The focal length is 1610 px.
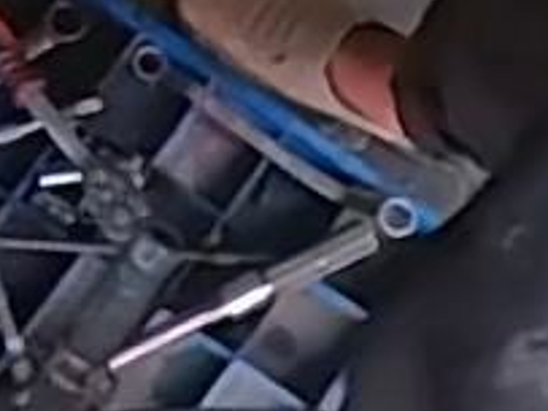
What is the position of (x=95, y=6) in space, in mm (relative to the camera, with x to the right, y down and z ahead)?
(-145, -161, 1299)

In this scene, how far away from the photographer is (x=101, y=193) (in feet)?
4.158

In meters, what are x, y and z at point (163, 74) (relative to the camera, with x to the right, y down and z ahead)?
(-0.089, -0.106, 1.291)

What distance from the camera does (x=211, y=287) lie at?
1243 mm

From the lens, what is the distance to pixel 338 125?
4.284 feet

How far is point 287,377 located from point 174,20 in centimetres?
30.6

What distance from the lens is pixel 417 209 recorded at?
1.260 m

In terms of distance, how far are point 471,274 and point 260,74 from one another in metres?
0.923

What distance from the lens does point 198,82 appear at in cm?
129.2

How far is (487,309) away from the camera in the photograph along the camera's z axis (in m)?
0.367

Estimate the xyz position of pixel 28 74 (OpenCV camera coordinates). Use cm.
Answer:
(-19.6, -10.4, 127.4)

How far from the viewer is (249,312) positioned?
49.30 inches

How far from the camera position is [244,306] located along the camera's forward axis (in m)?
1.248

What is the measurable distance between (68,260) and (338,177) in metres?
0.222

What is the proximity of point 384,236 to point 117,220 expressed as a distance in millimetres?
209

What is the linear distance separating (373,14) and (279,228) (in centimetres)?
19.0

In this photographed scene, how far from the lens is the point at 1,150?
1283mm
